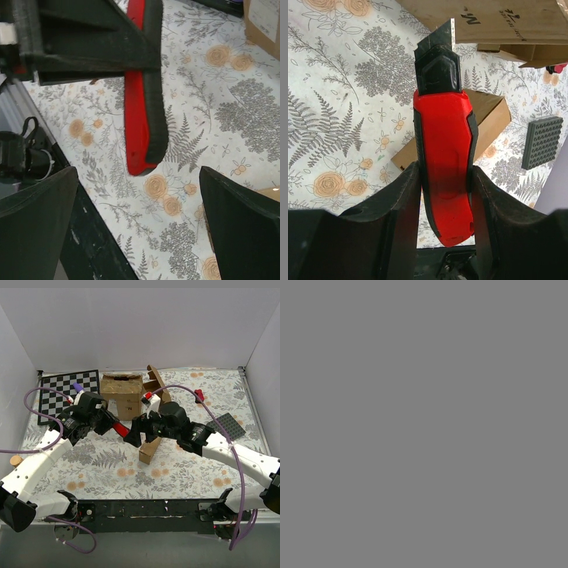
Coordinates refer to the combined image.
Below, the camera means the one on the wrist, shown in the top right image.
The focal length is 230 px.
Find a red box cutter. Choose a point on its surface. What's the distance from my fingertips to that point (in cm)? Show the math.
Where the fingertips would meet: pixel (447, 169), depth ~ 14.9 cm
Red box cutter: pixel (442, 111), depth ~ 10.9 cm
Ahead = object depth - fingertip depth = 10.9 - 14.9 = -4.0 cm
Right of the fingertips ~ -0.2 cm
Down from the fingertips ~ -3.2 cm
Total distance = sqrt(ahead**2 + right**2 + down**2) = sqrt((-4.0)**2 + (-0.2)**2 + (-3.2)**2) = 5.1 cm
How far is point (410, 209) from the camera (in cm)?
10.1
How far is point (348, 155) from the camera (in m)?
0.323
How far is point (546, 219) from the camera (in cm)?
4.0
